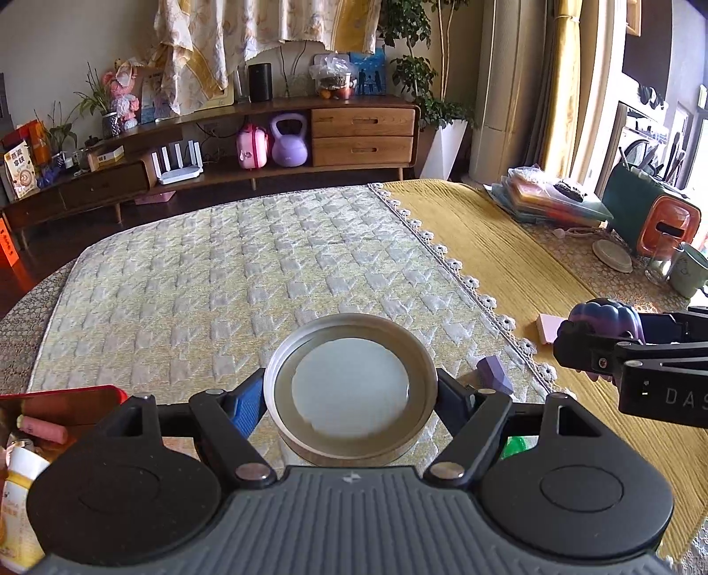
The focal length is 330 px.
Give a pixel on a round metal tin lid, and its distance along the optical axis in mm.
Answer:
[351, 384], 134 mm

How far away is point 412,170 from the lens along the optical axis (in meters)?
1.666

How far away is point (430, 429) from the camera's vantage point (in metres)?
0.230

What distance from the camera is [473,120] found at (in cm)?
153.8

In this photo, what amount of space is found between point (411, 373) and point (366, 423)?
0.031 meters

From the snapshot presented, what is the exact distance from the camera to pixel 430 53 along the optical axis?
4.333ft

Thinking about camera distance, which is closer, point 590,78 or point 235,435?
point 235,435

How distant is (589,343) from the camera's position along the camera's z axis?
13.4 cm

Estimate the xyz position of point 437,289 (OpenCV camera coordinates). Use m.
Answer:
(0.094, -0.006, 0.352)

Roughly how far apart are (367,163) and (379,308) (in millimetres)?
1360

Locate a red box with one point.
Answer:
(66,398)

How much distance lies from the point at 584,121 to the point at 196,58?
1.923 metres

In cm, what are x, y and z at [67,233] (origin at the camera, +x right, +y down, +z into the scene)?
(-163.8, -35.8, 137.5)

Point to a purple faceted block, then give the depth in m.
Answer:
(495, 374), 0.248 m

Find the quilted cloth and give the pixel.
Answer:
(221, 274)

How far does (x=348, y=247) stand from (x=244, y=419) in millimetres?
325

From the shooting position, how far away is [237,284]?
35.4cm

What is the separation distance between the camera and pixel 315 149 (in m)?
1.442

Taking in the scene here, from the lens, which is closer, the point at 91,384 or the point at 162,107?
the point at 91,384

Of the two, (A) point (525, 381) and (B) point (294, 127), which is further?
(B) point (294, 127)

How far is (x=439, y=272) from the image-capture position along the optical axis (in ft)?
1.234
